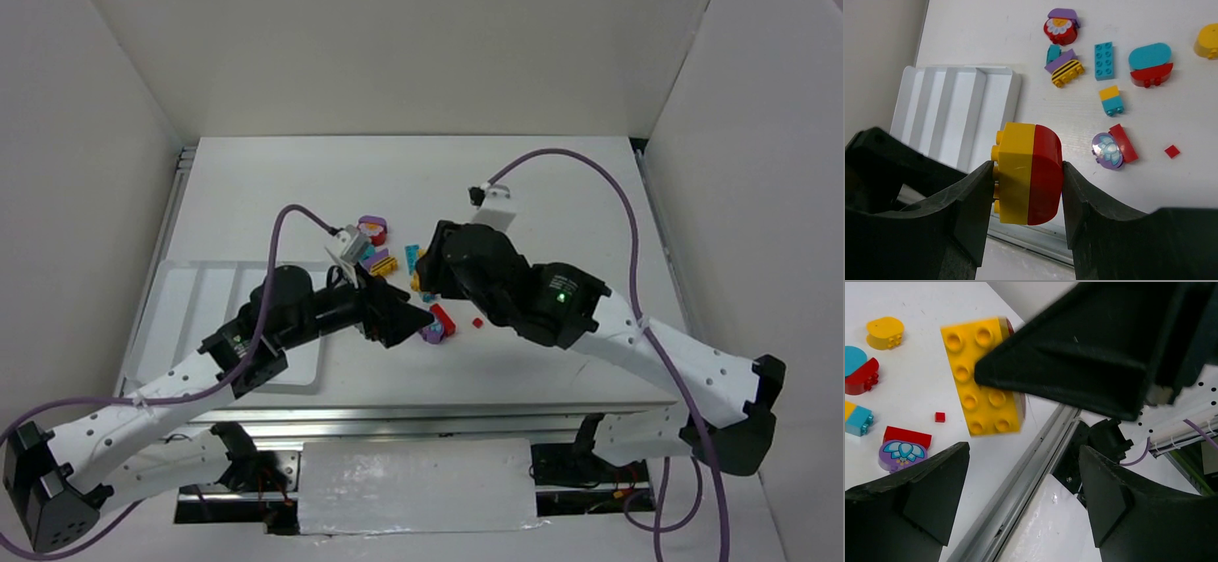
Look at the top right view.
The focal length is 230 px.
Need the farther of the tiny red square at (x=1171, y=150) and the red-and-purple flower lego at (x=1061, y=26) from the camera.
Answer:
the red-and-purple flower lego
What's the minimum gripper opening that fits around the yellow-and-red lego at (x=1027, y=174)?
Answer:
about 1.6 inches
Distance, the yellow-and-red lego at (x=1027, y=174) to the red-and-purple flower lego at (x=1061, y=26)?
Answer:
about 15.5 inches
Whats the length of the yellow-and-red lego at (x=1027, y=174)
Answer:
about 2.6 inches
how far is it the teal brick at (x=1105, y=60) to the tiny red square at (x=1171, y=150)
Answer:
about 7.4 inches
